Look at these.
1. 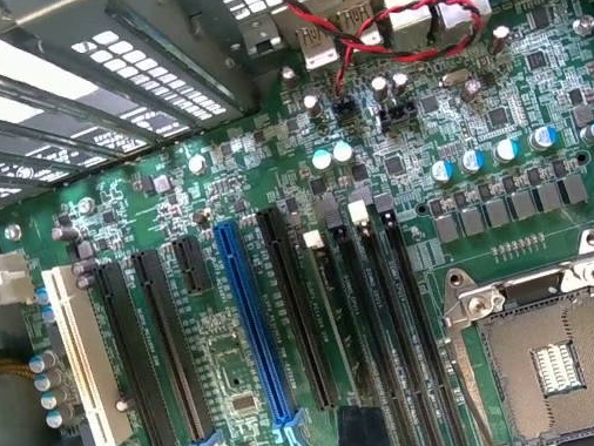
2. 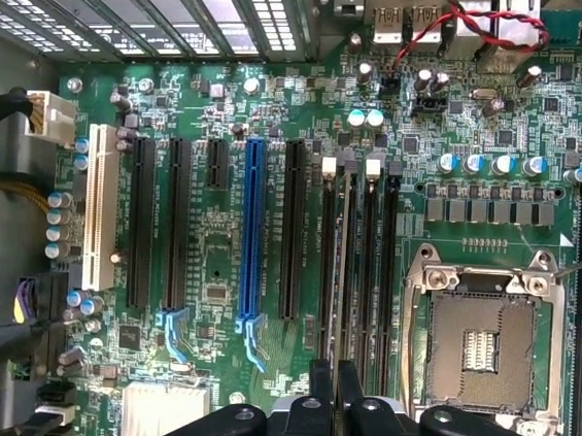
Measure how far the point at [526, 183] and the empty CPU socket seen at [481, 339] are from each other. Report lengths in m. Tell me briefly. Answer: Estimated: 0.08 m.
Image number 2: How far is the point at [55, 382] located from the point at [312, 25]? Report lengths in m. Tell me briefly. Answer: It's about 0.23 m.
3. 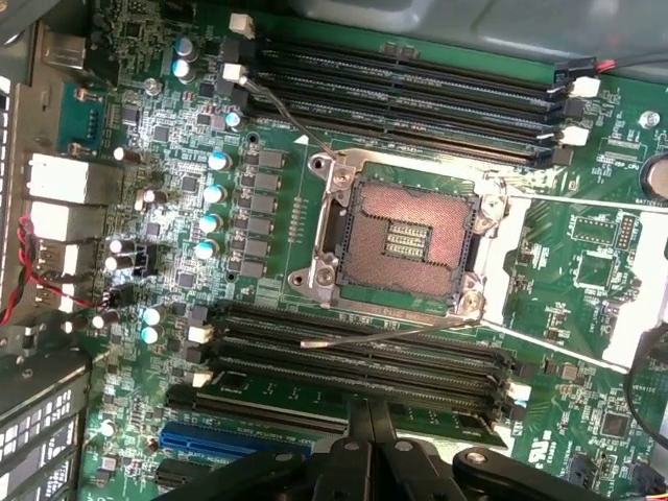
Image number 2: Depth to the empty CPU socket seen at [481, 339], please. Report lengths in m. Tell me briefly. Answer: That's 0.20 m.
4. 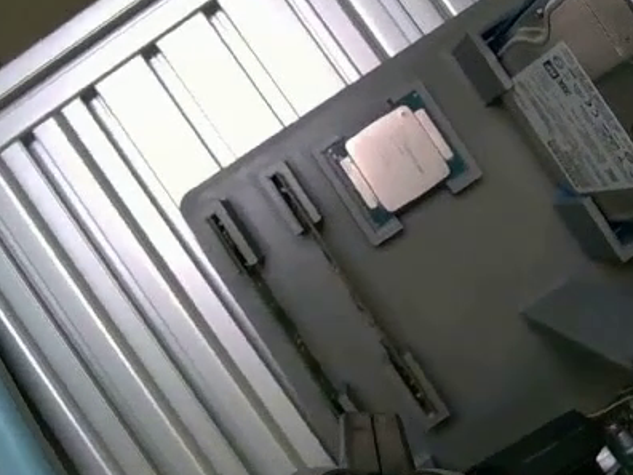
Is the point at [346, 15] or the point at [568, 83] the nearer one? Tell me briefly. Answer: The point at [568, 83], it seems.
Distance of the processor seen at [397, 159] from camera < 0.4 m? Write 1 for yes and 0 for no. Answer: 1
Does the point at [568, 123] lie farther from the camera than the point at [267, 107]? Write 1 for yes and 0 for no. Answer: 0
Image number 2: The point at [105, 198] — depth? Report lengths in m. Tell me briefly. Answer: It's 0.21 m away.
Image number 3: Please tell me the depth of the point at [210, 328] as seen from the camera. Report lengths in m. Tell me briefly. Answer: Roughly 0.19 m from the viewpoint.
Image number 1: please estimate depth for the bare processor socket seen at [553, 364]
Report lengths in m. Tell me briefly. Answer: About 0.18 m from the camera.
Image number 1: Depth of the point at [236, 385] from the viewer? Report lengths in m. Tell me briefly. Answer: Depth: 0.21 m.
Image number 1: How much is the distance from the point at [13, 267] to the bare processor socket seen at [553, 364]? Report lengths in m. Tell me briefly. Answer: Roughly 0.25 m.
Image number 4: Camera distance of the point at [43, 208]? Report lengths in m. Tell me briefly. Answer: It's about 0.34 m away.
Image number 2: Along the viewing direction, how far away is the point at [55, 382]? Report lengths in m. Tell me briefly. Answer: Estimated at 0.23 m.
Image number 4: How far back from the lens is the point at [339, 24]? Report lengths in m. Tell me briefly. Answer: 0.33 m.
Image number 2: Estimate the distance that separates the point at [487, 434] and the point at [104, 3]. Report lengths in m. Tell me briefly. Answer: It's about 0.20 m.
